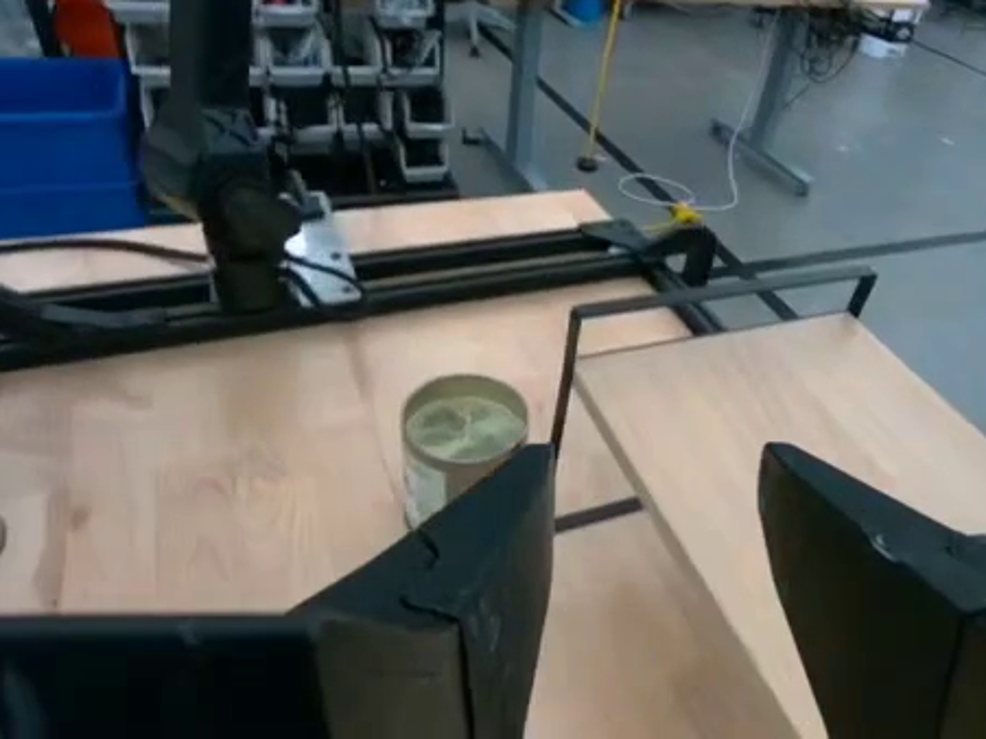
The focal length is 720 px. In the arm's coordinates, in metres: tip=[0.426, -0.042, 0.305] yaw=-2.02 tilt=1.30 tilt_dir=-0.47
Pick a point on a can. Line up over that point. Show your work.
Can: at (466, 412)
Spot straight below the gripper: below the picture
Gap right in the picture ~ -0.062 m
Gap up in the picture ~ 0.248 m
Picture right, in the arm's axes = (cos(yaw), sin(yaw)) = (cos(-2.02), sin(-2.02)) = (-0.434, -0.901)
Picture up, in the arm's axes = (-sin(yaw), cos(yaw)) = (0.901, -0.434)
Move = gap right * picture right + gap up * picture up = -0.062 * (-0.434, -0.901) + 0.248 * (0.901, -0.434) = (0.250, -0.052) m
Target = tip + move = (0.426, -0.042) + (0.250, -0.052) = (0.676, -0.094) m
Length of the move = sqrt(0.250**2 + (-0.052)**2) = 0.255 m
Lined up already (within 0.02 m)? 0.255 >= 0.02, so no
